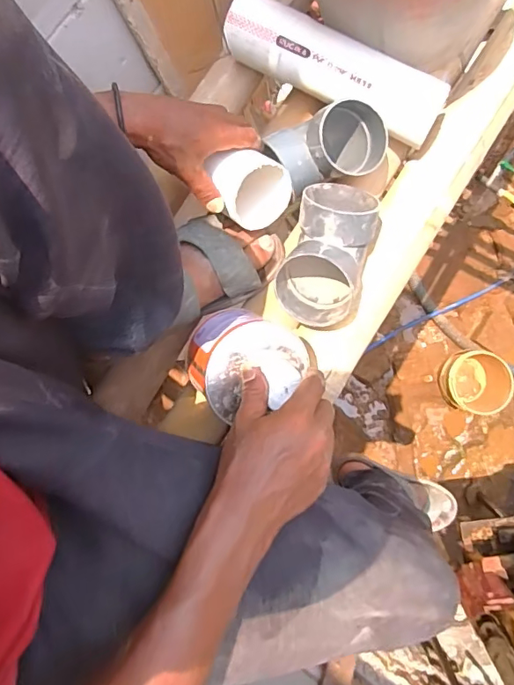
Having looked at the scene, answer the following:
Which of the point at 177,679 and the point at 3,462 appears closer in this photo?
the point at 3,462

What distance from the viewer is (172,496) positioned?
15.07 inches

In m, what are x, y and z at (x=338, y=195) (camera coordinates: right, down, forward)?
(0.092, -0.166, 0.527)

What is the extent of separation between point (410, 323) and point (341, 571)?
8.338ft

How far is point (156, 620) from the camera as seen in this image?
1.165ft

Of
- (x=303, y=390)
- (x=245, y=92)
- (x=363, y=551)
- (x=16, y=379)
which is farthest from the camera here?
(x=245, y=92)

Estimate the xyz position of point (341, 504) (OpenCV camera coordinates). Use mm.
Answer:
(83, 145, 493)

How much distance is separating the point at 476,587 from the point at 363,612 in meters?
1.47

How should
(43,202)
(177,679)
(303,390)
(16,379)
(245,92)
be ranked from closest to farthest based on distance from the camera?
(43,202), (16,379), (177,679), (303,390), (245,92)

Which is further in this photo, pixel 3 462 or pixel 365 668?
pixel 365 668

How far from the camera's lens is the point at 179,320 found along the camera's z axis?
0.54 metres

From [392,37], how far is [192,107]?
237 mm

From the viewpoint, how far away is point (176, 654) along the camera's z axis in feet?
1.16

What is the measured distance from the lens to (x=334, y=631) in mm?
466

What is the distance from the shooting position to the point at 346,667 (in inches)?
90.67

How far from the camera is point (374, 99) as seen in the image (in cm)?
49.8

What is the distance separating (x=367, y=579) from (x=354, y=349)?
0.720 feet

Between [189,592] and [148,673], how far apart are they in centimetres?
4.6

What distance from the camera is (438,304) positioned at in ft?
9.14

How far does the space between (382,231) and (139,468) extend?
362mm

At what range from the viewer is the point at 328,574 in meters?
0.45

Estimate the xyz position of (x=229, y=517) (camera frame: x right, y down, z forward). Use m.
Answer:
(-0.016, 0.115, 0.373)

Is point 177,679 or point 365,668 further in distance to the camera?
point 365,668
